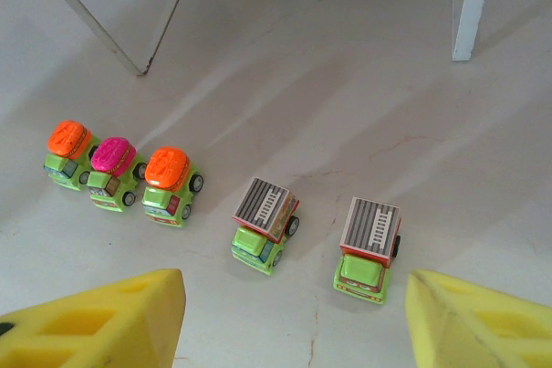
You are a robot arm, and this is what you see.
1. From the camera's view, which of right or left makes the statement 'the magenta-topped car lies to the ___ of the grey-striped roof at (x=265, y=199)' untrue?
right
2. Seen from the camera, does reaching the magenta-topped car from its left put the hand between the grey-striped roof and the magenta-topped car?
no
